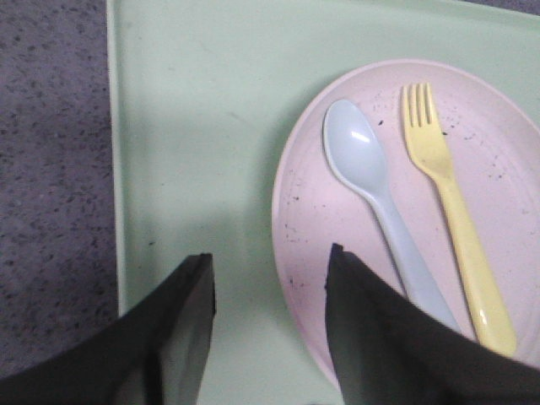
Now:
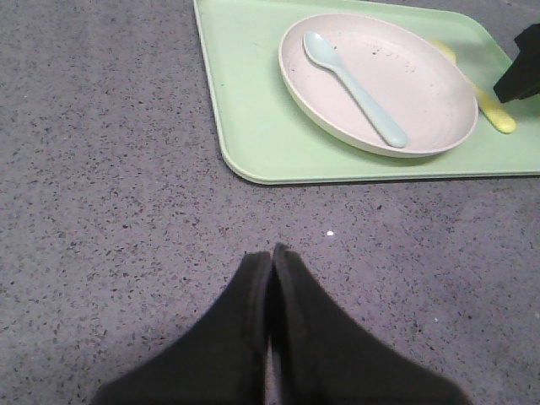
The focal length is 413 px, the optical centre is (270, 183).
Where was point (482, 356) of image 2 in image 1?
out of view
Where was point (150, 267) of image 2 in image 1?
out of view
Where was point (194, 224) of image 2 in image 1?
out of view
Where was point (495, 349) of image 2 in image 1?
out of view
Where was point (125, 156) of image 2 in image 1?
out of view
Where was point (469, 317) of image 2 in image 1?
out of view
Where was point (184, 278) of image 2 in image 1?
out of view
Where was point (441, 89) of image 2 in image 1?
out of view
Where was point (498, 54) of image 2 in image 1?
out of view
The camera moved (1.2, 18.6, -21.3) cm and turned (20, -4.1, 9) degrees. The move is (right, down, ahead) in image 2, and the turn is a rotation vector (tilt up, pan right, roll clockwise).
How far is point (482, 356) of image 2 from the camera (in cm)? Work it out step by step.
In image 1: out of view, so can't triangulate
Depth ≈ 27.7 cm
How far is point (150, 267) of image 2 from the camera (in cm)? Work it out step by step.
In image 1: out of view, so can't triangulate
Depth ≈ 26.2 cm
